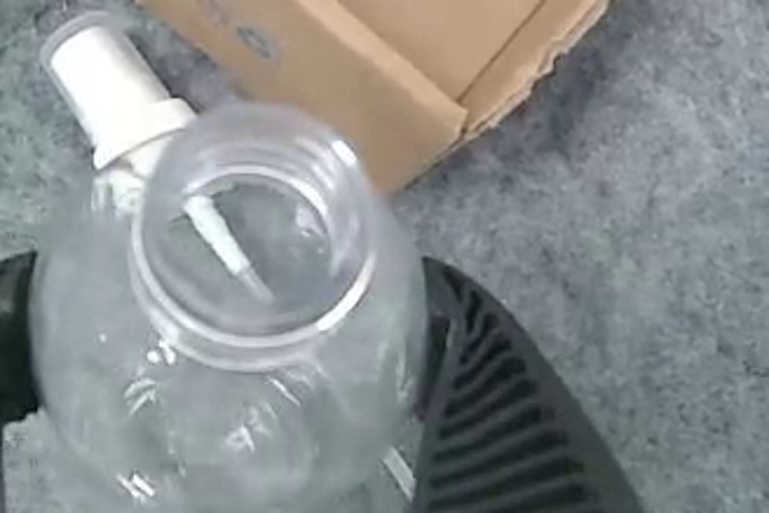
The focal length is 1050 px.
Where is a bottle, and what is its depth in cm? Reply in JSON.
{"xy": [228, 286], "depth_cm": 11.5}
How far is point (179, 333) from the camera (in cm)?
11.3
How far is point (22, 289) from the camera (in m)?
0.121
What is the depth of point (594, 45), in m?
0.238
